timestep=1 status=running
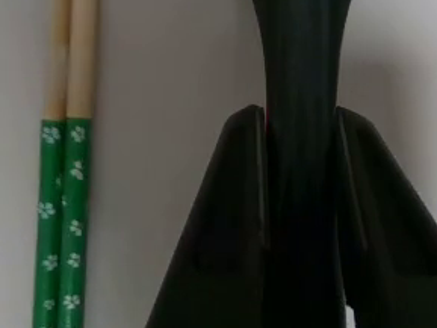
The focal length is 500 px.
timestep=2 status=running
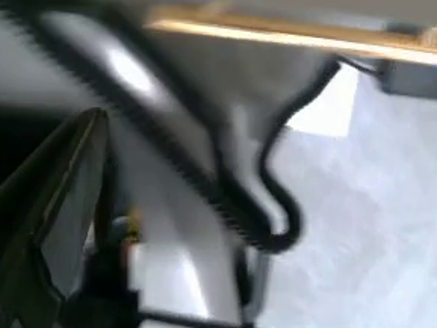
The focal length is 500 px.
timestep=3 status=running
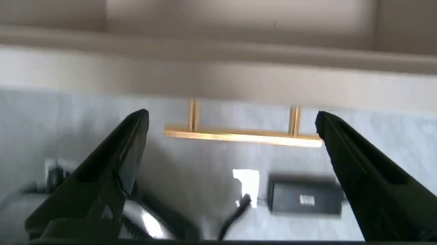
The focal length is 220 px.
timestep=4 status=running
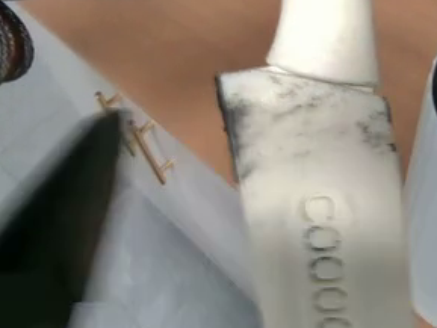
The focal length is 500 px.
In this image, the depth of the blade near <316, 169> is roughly 11.9 cm.
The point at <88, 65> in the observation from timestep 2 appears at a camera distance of 43.4 cm.
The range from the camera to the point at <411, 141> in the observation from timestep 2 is 67.5 cm.
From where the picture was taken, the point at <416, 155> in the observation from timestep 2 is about 67.9 cm away.
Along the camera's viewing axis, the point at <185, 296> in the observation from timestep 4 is 134.8 cm out.
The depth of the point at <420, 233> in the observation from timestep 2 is 73.5 cm.
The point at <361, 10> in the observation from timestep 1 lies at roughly 15.6 cm from the camera.
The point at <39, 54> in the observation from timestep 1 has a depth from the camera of 16.5 cm.
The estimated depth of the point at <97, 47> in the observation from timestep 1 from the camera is 16.2 cm.
